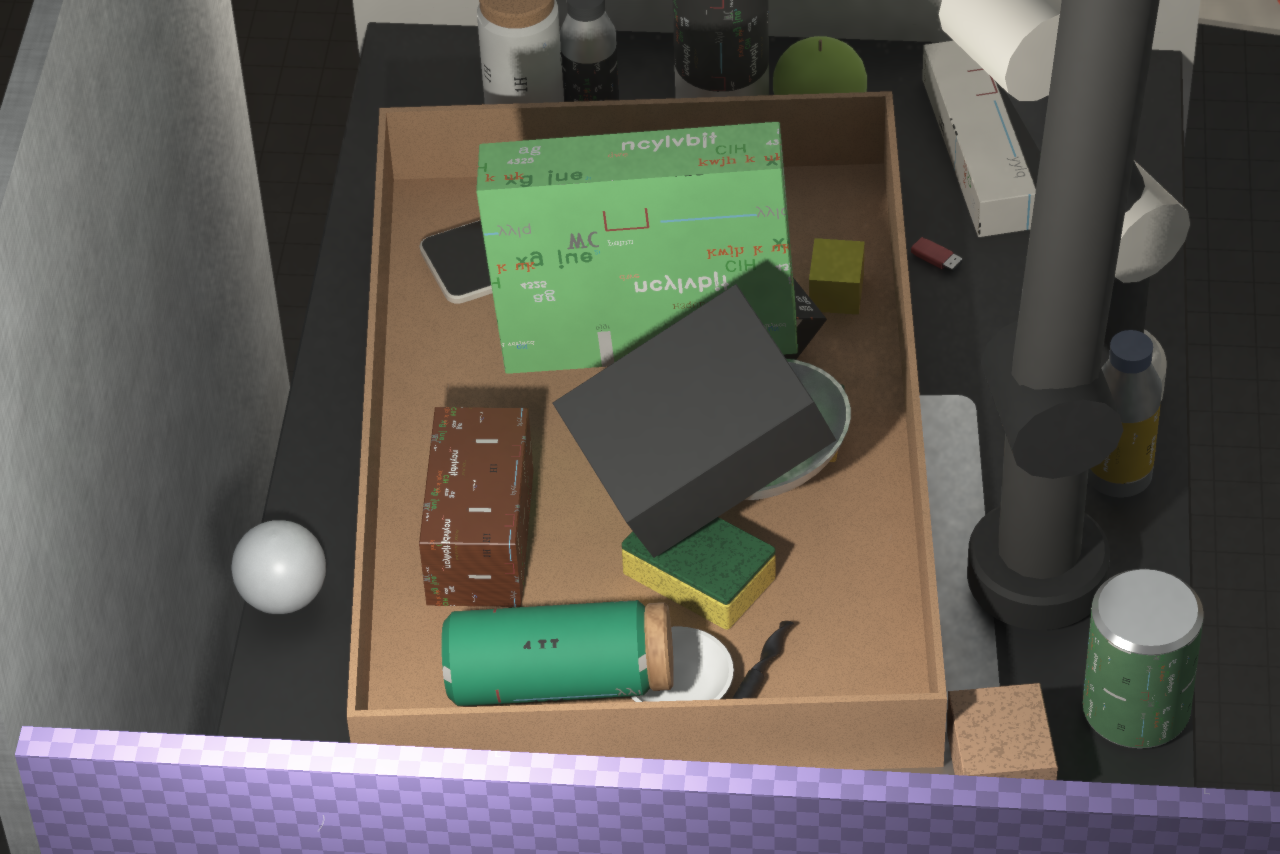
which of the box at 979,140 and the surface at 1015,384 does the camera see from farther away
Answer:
the box at 979,140
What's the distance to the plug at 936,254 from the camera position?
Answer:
274 centimetres
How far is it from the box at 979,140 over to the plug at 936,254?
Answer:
11 centimetres
